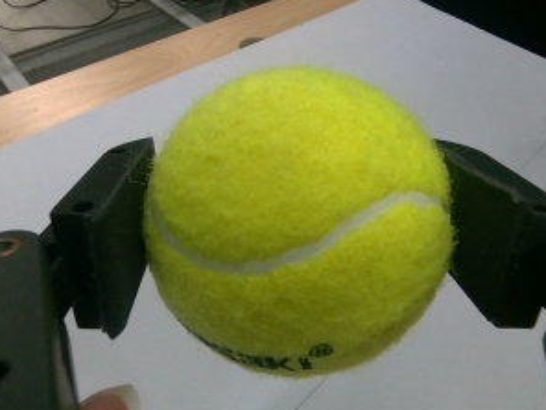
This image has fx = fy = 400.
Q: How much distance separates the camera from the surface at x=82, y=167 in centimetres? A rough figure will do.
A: 31 cm
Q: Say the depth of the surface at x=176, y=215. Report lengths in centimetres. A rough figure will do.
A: 6 cm
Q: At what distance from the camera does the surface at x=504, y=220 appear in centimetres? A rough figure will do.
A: 8 cm
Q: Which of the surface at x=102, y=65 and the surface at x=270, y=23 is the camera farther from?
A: the surface at x=270, y=23
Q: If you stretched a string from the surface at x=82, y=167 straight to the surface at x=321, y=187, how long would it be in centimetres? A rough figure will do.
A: 30 cm
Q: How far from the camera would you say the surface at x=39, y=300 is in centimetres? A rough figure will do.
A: 6 cm
